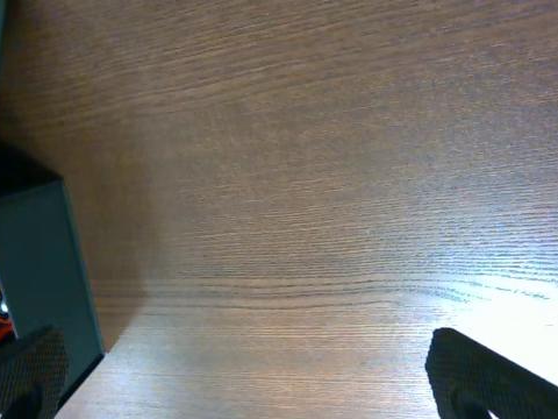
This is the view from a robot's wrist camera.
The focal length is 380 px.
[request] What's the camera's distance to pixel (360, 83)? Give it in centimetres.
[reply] 24.9 cm.
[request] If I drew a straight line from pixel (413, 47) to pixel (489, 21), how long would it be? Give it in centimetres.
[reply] 4.3 cm.
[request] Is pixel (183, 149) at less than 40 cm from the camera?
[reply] Yep.
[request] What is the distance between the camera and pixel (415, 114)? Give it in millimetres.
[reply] 250 mm.
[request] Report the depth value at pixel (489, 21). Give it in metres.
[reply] 0.229 m.
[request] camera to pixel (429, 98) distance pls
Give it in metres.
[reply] 0.246 m.
